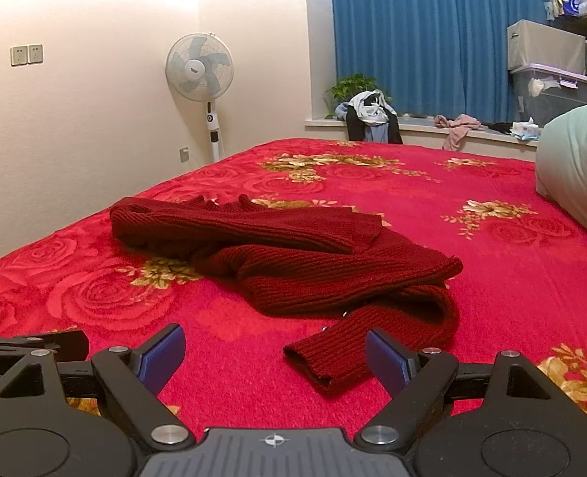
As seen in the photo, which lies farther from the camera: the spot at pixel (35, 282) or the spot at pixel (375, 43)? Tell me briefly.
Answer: Probably the spot at pixel (375, 43).
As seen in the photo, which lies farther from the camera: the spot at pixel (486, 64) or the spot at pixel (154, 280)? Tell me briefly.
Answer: Probably the spot at pixel (486, 64).
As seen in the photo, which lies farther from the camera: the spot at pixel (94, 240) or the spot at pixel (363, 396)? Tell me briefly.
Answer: Probably the spot at pixel (94, 240).
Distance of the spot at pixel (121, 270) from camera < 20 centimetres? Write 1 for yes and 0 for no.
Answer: 0
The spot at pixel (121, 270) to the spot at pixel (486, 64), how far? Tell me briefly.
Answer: 257.7 centimetres
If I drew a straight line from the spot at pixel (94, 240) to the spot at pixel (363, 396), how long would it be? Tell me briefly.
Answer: About 56.0 centimetres.
